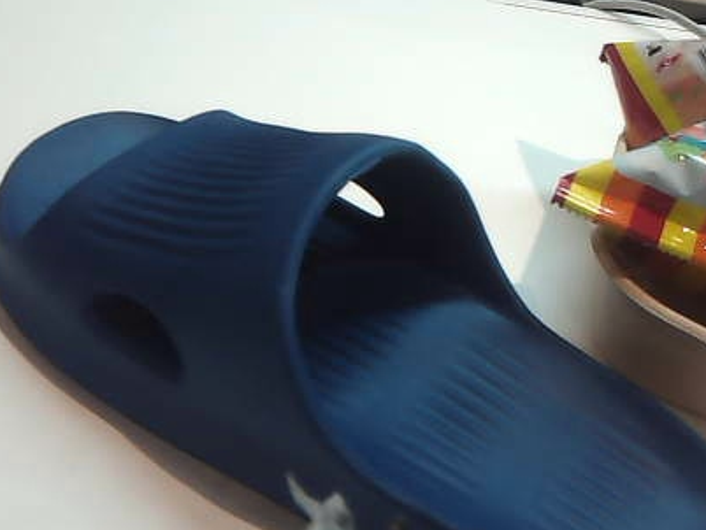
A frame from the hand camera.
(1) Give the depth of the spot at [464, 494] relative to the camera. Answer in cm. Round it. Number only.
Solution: 22
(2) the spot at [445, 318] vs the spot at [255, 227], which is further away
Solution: spot at [445, 318]
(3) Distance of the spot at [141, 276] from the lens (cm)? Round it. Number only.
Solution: 23
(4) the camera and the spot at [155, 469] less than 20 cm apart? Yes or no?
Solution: No
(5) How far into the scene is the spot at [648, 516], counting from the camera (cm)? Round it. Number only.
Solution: 22
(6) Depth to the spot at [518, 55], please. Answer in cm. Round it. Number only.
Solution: 51
